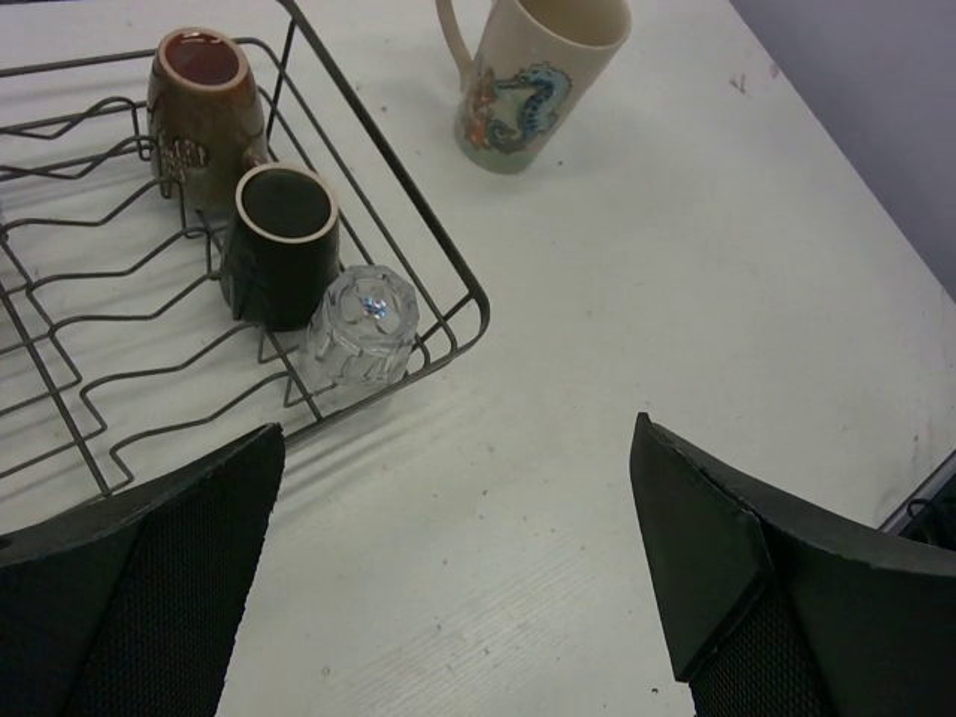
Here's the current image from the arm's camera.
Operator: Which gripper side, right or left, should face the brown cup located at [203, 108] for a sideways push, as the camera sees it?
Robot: left
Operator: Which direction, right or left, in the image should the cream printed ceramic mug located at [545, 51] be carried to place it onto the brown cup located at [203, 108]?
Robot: left
